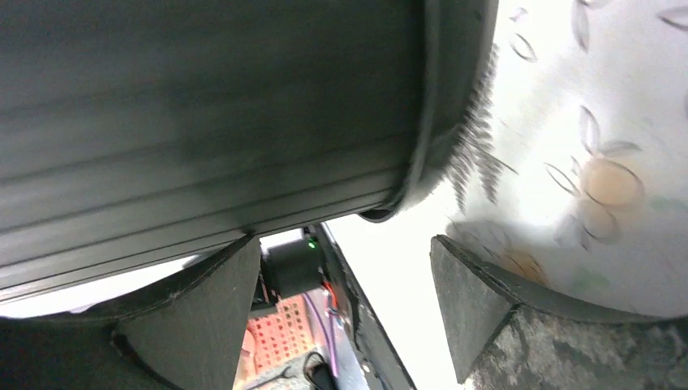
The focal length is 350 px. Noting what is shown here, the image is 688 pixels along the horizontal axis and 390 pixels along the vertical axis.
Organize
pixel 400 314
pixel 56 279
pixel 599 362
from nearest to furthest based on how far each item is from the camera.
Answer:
1. pixel 599 362
2. pixel 56 279
3. pixel 400 314

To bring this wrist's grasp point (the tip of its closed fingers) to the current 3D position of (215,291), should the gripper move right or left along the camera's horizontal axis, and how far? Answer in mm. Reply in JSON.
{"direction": "left", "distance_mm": 37}

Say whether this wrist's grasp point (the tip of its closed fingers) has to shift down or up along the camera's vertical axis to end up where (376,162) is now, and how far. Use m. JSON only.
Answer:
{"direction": "up", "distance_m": 0.032}

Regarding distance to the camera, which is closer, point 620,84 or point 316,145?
point 620,84

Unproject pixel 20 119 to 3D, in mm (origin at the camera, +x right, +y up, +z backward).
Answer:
(-79, 19, -84)

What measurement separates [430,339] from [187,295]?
158 mm

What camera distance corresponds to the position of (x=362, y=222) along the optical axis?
27.8 centimetres

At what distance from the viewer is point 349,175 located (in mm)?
127

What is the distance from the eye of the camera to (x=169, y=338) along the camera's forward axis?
0.074m

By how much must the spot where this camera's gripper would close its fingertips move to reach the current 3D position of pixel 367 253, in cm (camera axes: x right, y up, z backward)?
(1.7, -2.5, -13.0)

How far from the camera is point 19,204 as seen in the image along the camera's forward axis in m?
0.097

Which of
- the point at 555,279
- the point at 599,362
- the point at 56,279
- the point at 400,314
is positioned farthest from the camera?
the point at 400,314

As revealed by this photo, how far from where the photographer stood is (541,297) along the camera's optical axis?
80mm

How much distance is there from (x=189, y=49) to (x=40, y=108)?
38mm

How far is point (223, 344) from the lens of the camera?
0.346ft

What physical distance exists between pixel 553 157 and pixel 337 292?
1.070 ft

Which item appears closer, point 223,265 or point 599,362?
point 599,362

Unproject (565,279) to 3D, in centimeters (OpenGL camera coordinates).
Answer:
(6.2, -2.3, -10.0)

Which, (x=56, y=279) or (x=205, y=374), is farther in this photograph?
(x=56, y=279)

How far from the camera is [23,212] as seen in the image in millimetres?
99

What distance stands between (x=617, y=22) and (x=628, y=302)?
0.063 meters

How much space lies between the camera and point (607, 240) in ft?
0.278

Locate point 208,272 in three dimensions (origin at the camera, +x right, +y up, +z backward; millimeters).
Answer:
(-39, -21, -99)

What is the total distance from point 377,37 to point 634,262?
0.276 feet

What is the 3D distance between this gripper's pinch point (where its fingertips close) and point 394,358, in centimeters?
16.9

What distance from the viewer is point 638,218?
77 millimetres

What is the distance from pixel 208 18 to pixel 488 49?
8.0 cm
